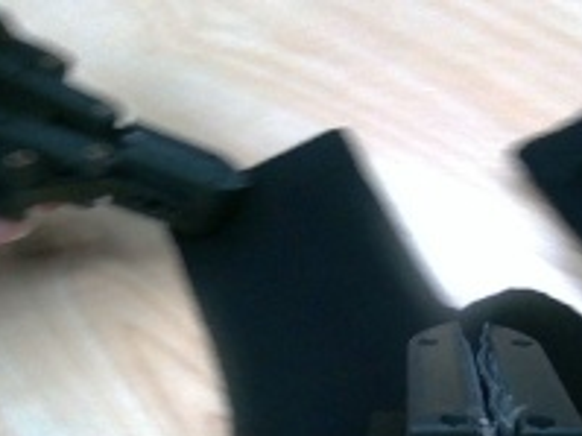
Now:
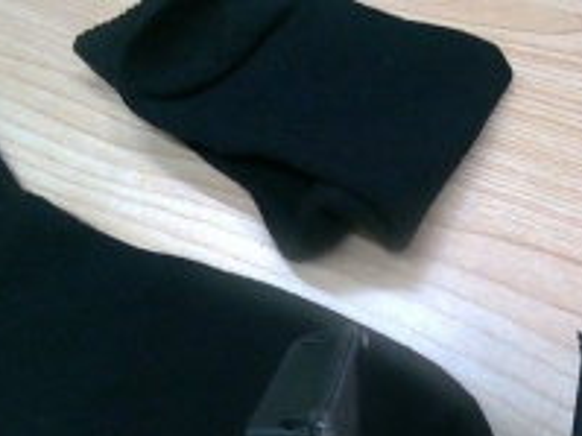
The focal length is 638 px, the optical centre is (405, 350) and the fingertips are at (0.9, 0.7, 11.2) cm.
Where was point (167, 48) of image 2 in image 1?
out of view
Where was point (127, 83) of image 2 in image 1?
[569, 201]
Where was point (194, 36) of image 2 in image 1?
out of view
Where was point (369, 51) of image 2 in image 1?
out of view
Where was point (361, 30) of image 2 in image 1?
out of view
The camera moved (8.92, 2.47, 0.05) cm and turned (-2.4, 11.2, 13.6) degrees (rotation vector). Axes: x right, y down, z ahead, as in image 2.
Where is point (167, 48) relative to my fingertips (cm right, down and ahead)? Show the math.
In image 1: out of view, so can't triangulate
Estimated depth ~ 21.0 cm
Right of the camera = (x - centre x) * depth / focal length = (167 - 405) * 21.0 / 638 = -7.8 cm
Down from the camera = (y - centre y) * depth / focal length = (48 - 350) * 21.0 / 638 = -9.9 cm
From the fingertips = (right, down, depth) - fingertips = (-7.8, -9.9, 21.0) - (0.9, 0.7, 11.2) = (-8.7, -10.6, 9.8) cm
Between the fingers? no
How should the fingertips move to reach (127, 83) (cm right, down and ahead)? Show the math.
In image 1: (569, 201)
Lens distortion: small
Corrected for the turn = (569, 201) rotated by (2.4, -11.2, -13.6) degrees = (401, 157)
Shift in x = 401 - 127 = 274 px
Pixels from centre = 401 - 405 = -4 px
Depth = (focal length * move right - pixels from centre * move ahead) / shift = (638 * 8.92 - (-4) * 0.05) / 274 = (5690.96 - (-0.2)) / 274 = 5691.16 / 274 = 20.8 cm
Right of the camera ~ -9.2 cm
Down from the camera ~ -8.8 cm
From the fingertips = (right, down, depth) - fingertips = (-9.2, -8.8, 20.8) - (0.9, 0.7, 11.2) = (-10.1, -9.5, 9.6) cm
Between the fingers? no
